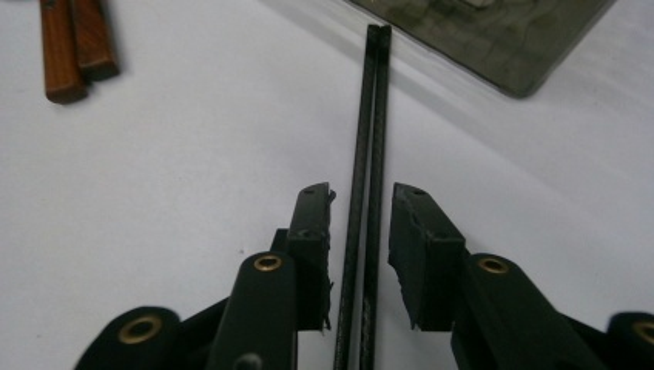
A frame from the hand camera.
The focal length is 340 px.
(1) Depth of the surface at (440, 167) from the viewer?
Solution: about 14.5 centimeters
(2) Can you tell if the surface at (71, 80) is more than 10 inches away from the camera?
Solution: no
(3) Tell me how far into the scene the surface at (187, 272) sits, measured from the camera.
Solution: about 13.0 centimeters
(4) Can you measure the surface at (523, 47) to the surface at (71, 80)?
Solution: about 20.3 centimeters
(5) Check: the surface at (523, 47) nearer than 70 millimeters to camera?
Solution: no
